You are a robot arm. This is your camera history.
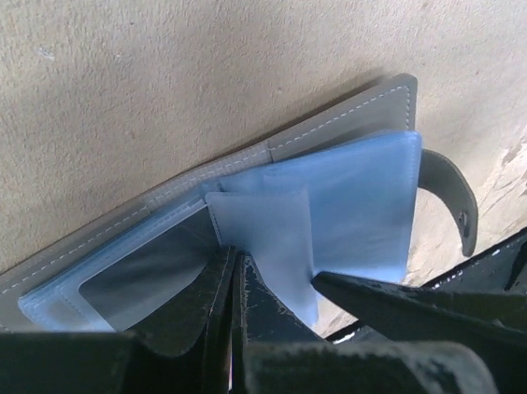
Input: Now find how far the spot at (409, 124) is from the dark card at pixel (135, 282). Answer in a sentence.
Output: The real-world distance between the dark card at pixel (135, 282) and the spot at (409, 124) is approximately 12.3 cm.
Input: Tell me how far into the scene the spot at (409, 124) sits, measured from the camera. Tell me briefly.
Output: The depth of the spot at (409, 124) is 16.4 cm.
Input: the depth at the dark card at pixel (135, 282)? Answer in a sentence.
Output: The dark card at pixel (135, 282) lies at roughly 14.0 cm from the camera.
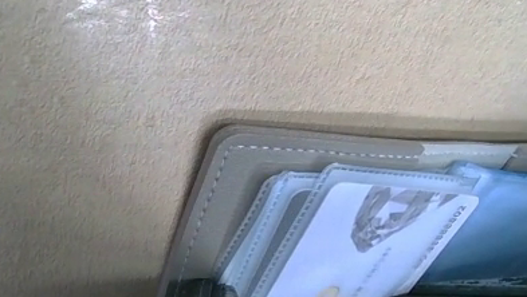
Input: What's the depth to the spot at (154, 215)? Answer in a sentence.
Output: The estimated depth of the spot at (154, 215) from the camera is 12.7 cm.
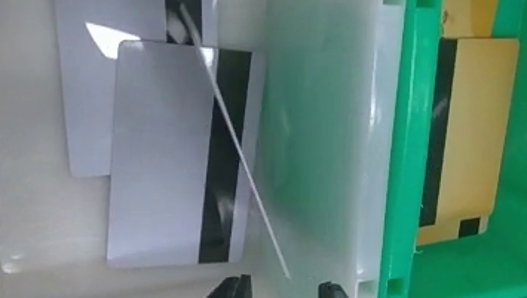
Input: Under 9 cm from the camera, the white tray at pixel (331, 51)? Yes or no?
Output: No.
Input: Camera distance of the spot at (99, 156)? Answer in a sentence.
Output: The distance from the camera to the spot at (99, 156) is 23.0 cm.
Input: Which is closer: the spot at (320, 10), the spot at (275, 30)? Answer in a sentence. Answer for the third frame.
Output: Measured from the camera, the closer of the spot at (320, 10) and the spot at (275, 30) is the spot at (320, 10).
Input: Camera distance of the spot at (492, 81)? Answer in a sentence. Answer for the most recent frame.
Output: The spot at (492, 81) has a depth from the camera of 27.7 cm.
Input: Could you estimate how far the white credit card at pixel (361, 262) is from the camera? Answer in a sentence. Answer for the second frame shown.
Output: Measured from the camera, the white credit card at pixel (361, 262) is 16.4 cm away.
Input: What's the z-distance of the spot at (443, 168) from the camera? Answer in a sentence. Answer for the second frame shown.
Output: The distance from the camera to the spot at (443, 168) is 16.6 cm.
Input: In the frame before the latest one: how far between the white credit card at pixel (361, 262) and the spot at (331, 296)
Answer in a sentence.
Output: In the real scene, the white credit card at pixel (361, 262) and the spot at (331, 296) are separated by 1.4 cm, point to point.
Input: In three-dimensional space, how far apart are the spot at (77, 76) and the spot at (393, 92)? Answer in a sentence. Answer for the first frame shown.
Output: Measured point to point, the spot at (77, 76) and the spot at (393, 92) are 10.6 cm apart.
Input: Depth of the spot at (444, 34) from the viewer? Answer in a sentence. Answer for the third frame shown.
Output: The camera sees the spot at (444, 34) at a depth of 26.3 cm.
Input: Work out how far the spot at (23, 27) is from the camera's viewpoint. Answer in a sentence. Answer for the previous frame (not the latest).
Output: From where the picture was taken, the spot at (23, 27) is about 9.1 cm away.
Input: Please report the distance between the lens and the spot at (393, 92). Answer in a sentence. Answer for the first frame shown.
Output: The camera sees the spot at (393, 92) at a depth of 14.6 cm.
